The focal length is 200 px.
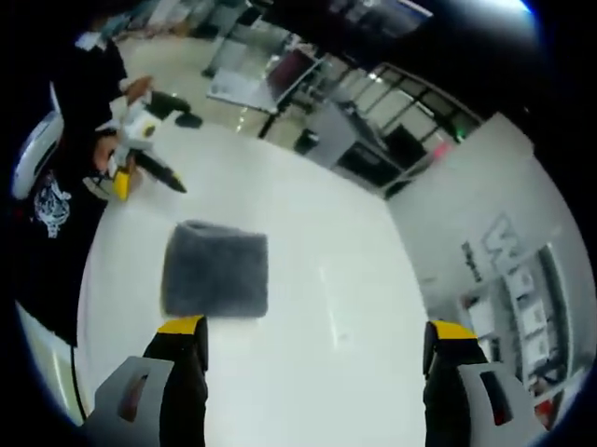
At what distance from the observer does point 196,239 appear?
0.31m

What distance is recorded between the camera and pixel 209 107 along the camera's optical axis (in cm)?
186.0

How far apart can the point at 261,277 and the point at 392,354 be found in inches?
19.81

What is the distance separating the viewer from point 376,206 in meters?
1.02

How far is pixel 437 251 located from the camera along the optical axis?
2.18 m

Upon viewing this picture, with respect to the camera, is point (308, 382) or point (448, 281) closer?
point (308, 382)

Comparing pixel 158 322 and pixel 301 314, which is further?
pixel 301 314

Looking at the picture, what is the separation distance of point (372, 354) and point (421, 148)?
11.146 feet

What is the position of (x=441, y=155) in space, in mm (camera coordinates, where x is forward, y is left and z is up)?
(2087, -1749, 1027)

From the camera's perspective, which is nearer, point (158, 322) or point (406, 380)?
point (158, 322)

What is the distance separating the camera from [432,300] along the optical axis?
211.1 cm

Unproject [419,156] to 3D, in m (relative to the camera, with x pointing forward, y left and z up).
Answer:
(2.779, -1.805, 1.264)

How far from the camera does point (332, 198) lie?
765mm

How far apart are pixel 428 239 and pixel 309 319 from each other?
96.35 inches

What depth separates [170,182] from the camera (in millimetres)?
300

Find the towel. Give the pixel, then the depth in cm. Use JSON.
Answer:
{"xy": [215, 269], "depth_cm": 29.6}

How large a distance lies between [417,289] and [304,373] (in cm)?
73.8

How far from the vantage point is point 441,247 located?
2.15 m
